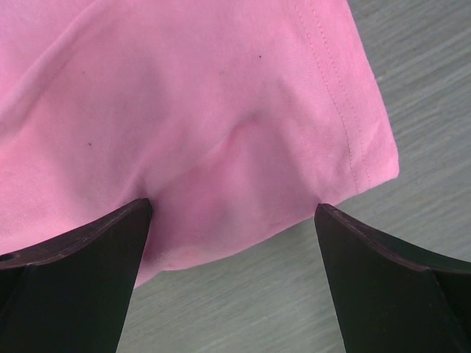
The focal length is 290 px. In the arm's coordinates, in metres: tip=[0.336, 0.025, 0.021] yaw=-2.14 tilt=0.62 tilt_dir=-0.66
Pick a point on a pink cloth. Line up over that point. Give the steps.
Pink cloth: pixel (236, 113)
Where the gripper would land: (231, 210)
Gap right in the picture ~ 0.003 m
Gap up in the picture ~ 0.049 m
Picture right, in the arm's axes = (cos(yaw), sin(yaw)) = (cos(-2.14), sin(-2.14)) = (-0.539, -0.842)
Picture up, in the arm's axes = (-sin(yaw), cos(yaw)) = (0.842, -0.539)
Move = gap right * picture right + gap up * picture up = 0.003 * (-0.539, -0.842) + 0.049 * (0.842, -0.539) = (0.040, -0.029) m
New position = tip + move = (0.336, 0.025) + (0.040, -0.029) = (0.376, -0.004) m
Distance to move = sqrt(0.040**2 + (-0.029)**2) = 0.049 m
Already lined up (within 0.02 m)? 0.049 >= 0.02, so no
